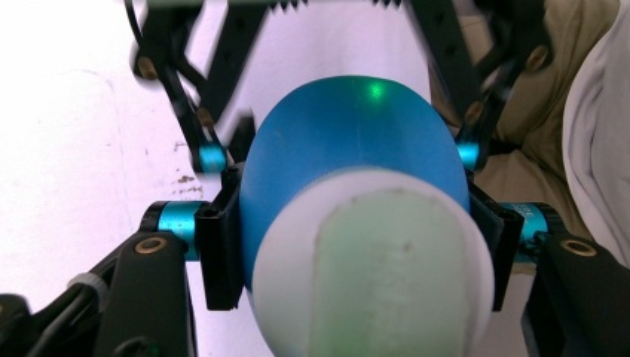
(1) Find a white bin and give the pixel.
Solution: White bin not visible
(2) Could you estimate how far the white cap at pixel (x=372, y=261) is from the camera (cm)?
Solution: 5.9
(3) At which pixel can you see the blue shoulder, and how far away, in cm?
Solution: (x=349, y=149), 7.5 cm
